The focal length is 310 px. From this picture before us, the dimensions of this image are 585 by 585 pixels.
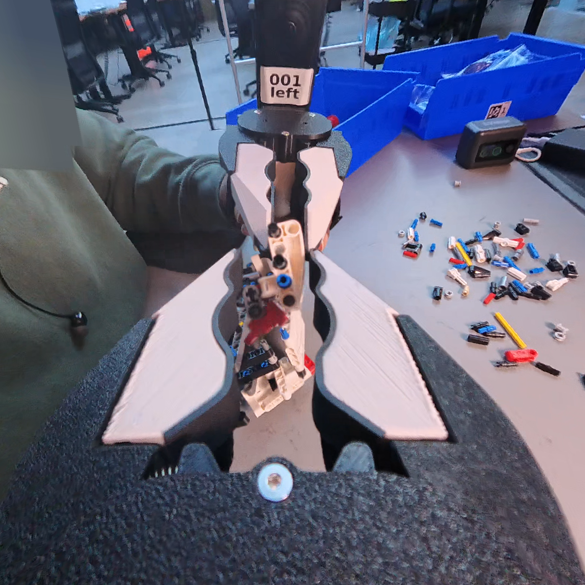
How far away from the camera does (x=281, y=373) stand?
0.786ft

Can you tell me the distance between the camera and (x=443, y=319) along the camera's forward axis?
0.318 meters

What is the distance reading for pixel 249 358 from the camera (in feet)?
0.765

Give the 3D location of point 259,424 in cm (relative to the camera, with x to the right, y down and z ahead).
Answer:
(-2.8, 11.0, 26.2)

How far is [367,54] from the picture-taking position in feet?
7.080

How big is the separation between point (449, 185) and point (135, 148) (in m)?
0.453

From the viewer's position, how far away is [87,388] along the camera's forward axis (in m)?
0.070

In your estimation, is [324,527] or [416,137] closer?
[324,527]

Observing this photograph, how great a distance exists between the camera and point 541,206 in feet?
1.386

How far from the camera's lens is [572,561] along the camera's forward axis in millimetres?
50

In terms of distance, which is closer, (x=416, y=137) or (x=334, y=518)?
(x=334, y=518)

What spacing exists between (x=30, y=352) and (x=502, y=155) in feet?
2.079

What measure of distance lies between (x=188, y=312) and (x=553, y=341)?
335 mm

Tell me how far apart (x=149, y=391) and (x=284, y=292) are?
74 millimetres

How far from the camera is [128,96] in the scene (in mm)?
3562

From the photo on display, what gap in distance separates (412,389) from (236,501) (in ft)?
0.149

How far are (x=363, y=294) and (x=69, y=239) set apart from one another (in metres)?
0.283

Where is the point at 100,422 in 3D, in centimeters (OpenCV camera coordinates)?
(-4.1, 2.7, 6.4)

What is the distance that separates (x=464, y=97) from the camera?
0.534 meters

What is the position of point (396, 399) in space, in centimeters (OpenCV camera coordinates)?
(2.3, 2.4, 7.2)
